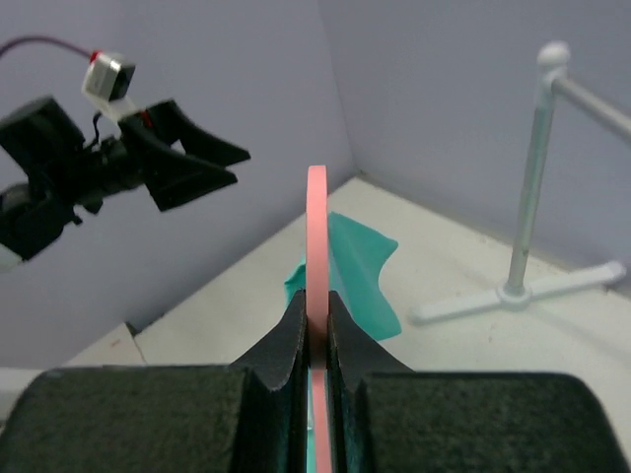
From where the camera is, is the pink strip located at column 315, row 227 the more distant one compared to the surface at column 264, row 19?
Nope
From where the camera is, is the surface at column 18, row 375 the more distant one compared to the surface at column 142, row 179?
Yep
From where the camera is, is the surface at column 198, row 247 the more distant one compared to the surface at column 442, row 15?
Yep
